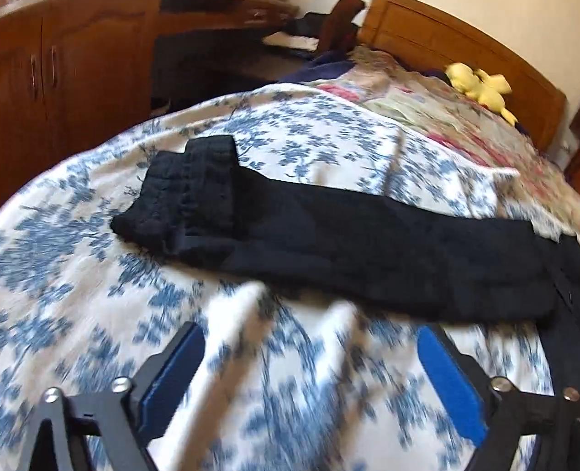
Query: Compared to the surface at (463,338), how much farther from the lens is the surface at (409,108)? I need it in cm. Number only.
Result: 51.3
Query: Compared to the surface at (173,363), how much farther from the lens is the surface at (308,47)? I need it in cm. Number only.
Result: 100.8
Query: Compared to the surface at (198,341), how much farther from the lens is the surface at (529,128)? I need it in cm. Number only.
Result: 111.7
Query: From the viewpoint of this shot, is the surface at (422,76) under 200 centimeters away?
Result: yes
